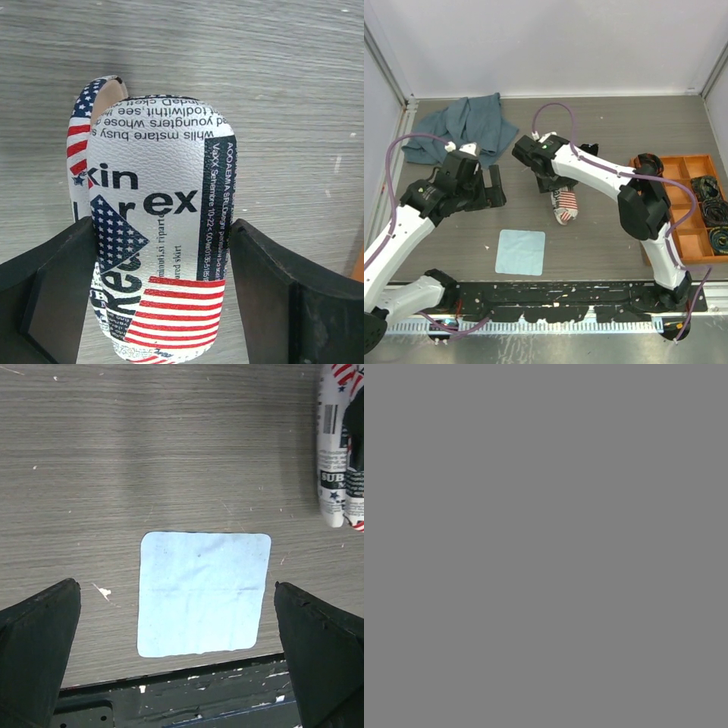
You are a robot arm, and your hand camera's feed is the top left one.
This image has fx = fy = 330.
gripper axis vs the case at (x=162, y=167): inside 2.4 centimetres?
no
